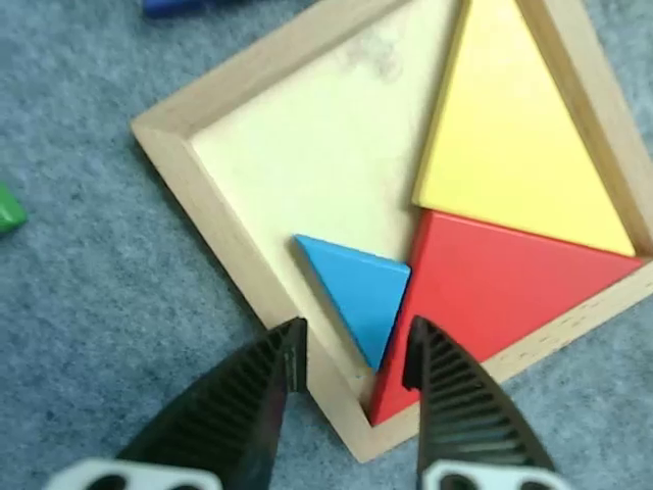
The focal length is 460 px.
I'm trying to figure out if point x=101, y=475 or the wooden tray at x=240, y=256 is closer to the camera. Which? point x=101, y=475
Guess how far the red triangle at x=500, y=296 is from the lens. roughly 5.3 inches
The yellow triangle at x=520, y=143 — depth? roughly 5.0 inches
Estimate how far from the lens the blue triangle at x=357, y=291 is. roughly 5.2 inches
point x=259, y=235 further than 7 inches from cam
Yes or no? no
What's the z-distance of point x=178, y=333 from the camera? roughly 5.4 inches
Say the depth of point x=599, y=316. roughly 5.4 inches
